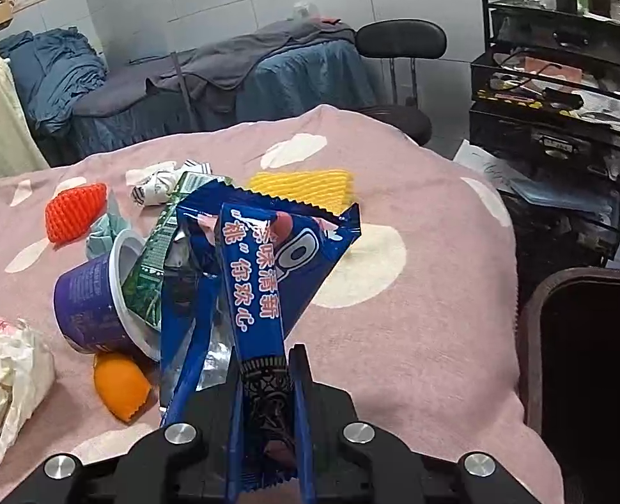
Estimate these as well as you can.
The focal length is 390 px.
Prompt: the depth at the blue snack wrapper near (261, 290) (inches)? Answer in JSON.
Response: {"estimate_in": 4}

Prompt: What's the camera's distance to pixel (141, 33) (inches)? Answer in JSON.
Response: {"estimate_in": 81}

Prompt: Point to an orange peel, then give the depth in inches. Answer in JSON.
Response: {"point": [123, 385], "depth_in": 8}

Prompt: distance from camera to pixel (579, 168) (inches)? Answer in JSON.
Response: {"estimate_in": 21}

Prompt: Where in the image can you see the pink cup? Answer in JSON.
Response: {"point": null}

